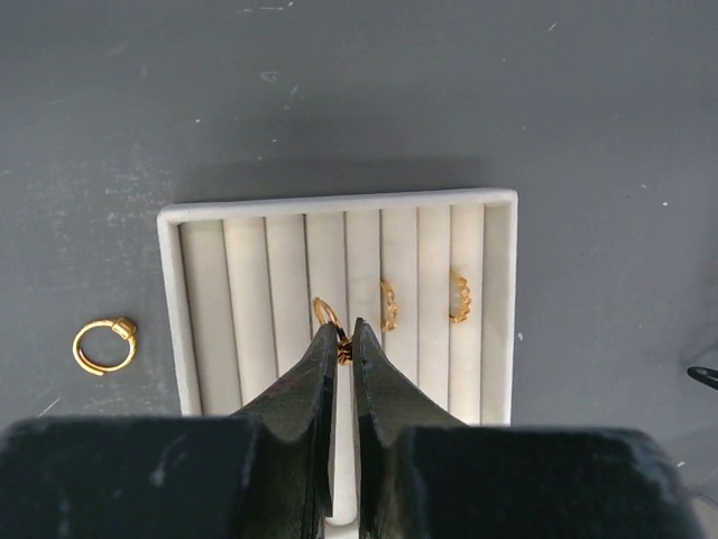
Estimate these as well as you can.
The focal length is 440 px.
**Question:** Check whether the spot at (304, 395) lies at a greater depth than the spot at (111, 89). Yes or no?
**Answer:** no

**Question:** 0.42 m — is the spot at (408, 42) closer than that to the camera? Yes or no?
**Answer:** yes

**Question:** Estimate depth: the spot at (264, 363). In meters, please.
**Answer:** Around 0.181 m.

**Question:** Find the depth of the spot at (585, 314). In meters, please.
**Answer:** 0.231 m.

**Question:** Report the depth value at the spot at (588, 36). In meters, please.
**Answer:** 0.200 m, roughly.

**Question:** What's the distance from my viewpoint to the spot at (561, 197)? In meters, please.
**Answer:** Somewhere near 0.213 m.

